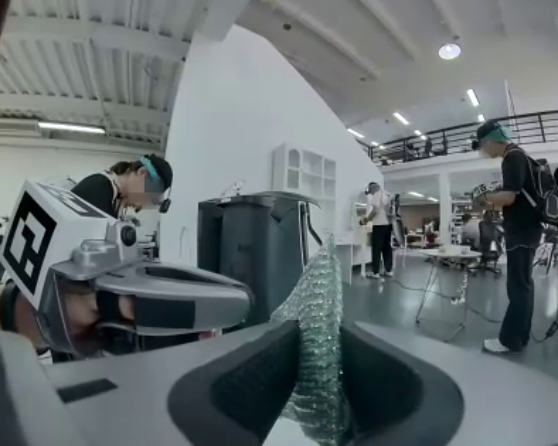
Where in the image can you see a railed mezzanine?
(510, 122)

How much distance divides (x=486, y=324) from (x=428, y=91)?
230.68 inches

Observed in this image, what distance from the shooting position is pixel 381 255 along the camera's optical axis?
306.4cm

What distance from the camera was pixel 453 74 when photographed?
3547 millimetres

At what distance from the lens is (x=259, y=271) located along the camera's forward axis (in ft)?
4.038

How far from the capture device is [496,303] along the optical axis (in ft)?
4.706

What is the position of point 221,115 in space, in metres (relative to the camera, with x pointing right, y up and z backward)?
(-0.651, 1.147, -2.175)

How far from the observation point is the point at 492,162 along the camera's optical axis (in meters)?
3.175

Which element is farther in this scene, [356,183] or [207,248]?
[356,183]

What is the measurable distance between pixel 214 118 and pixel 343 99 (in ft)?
19.249

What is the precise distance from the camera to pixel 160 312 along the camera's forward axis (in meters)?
0.122

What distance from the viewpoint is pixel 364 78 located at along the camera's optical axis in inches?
212.41

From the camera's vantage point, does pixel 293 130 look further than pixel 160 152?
No

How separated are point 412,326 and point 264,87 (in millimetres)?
3114

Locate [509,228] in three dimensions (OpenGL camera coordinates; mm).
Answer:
(1388, -48, -836)

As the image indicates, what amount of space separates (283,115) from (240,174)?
3.525 feet

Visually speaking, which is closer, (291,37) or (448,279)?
(448,279)

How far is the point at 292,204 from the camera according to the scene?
132.7 cm
